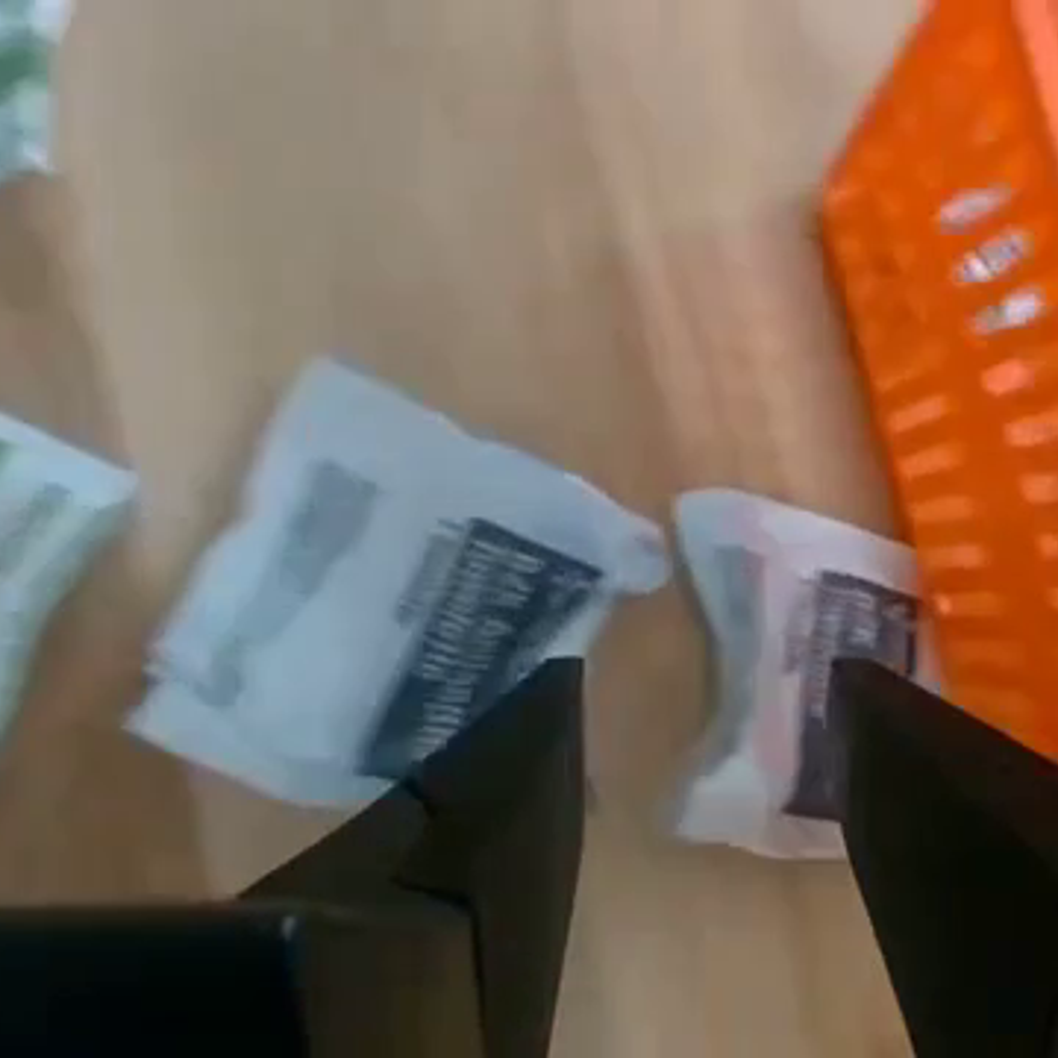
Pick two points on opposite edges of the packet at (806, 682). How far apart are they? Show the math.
Real size ≈ 5.0 cm
Opposite edges: (803, 857), (809, 513)
Size in the image = √((809 − 803)² + (857 − 513)²) = 344 px
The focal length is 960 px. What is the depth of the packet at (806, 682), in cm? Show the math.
Distance = focal length × real size ÷ size in the image = 960 × 5.0 ÷ 344 = 14.0 cm
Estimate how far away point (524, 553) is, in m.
0.128
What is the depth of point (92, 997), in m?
0.035
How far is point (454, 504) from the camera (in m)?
0.126
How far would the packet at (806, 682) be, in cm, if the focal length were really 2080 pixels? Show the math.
Distance = focal length × real size ÷ size in the image = 2080 × 5.0 ÷ 344 = 30.2 cm
